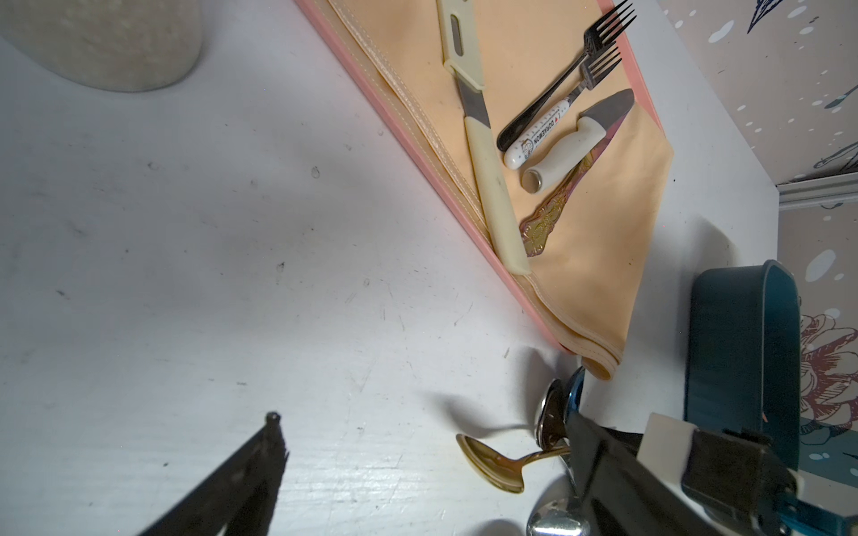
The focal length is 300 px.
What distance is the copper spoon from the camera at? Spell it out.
eight inches
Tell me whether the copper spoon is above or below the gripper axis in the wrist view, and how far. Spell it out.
down by five inches
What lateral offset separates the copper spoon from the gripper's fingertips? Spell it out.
right by two inches
